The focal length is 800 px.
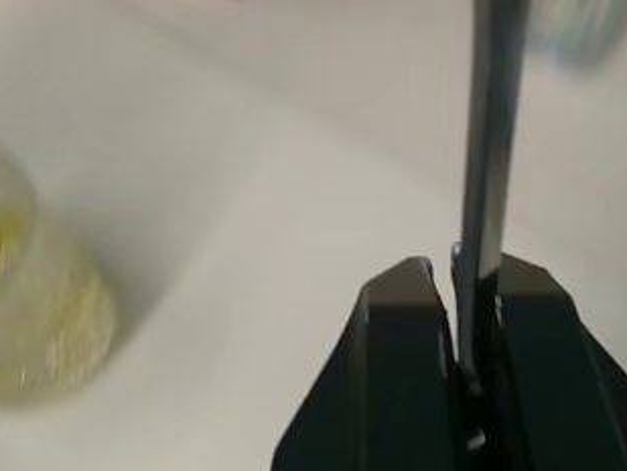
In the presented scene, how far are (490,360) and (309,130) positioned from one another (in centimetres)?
29.5

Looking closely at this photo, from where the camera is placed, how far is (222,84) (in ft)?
1.229

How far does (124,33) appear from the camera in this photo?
0.389 metres

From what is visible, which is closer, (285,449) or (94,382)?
(285,449)

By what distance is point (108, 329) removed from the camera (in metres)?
0.315

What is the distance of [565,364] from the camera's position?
6.9cm

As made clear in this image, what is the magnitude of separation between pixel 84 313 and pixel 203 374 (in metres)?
0.052

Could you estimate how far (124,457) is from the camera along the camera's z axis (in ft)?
0.989

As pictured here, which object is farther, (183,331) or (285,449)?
(183,331)

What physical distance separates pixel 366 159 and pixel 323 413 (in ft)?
0.950

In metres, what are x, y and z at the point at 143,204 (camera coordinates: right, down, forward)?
(-0.073, -0.014, 0.349)

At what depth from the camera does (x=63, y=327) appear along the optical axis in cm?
28.0

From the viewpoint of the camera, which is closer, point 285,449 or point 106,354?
point 285,449

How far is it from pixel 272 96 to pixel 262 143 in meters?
0.025

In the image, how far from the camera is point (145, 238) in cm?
34.1

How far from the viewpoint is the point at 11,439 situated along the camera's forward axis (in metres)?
0.305

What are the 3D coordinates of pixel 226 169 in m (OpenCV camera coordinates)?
(-0.038, -0.030, 0.356)

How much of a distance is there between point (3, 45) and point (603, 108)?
28.7 centimetres

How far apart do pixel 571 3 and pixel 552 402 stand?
0.305 m

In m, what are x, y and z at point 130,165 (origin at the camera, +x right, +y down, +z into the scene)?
(-0.080, -0.031, 0.357)

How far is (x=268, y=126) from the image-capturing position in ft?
1.196
